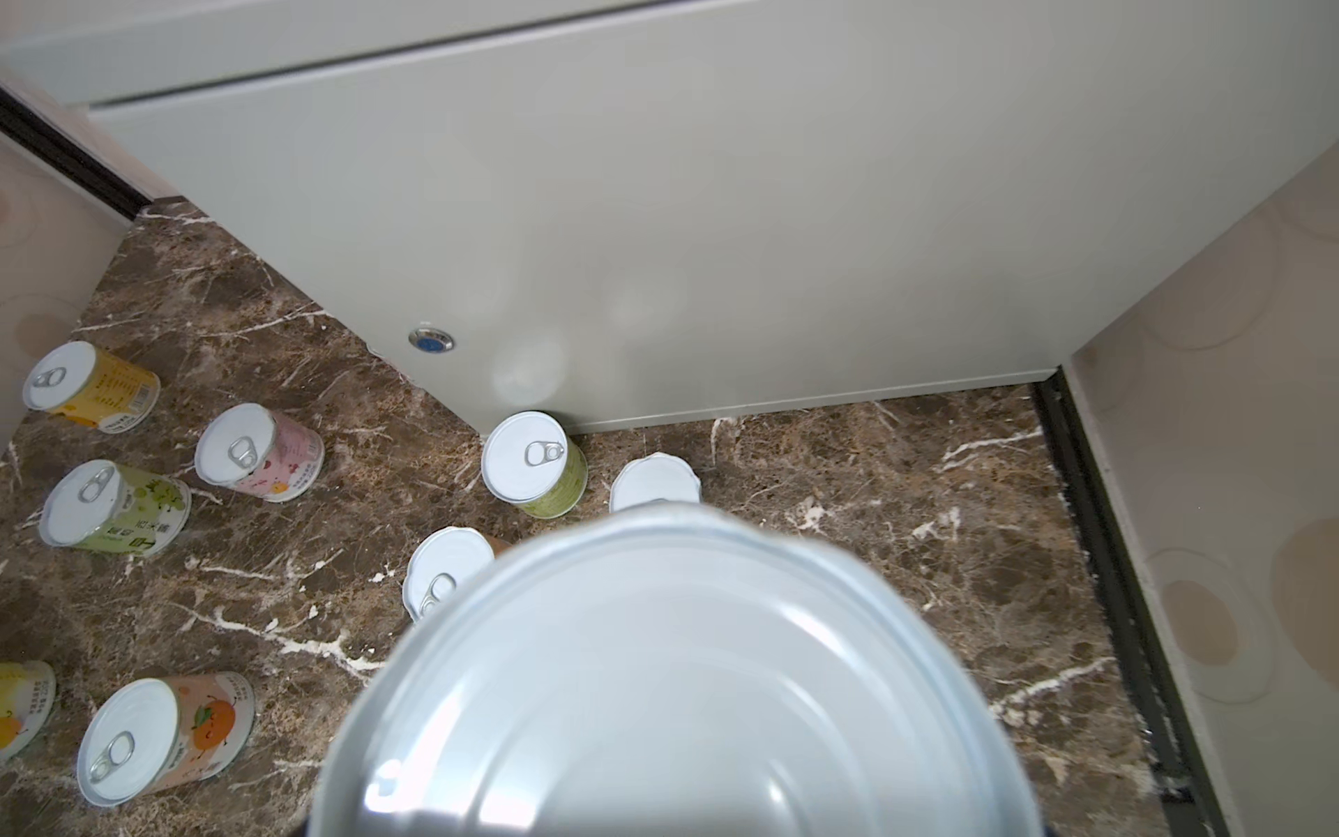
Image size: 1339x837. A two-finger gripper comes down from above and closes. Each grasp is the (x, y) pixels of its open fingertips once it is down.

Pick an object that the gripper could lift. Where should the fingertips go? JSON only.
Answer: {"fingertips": [[236, 501], [292, 412]]}

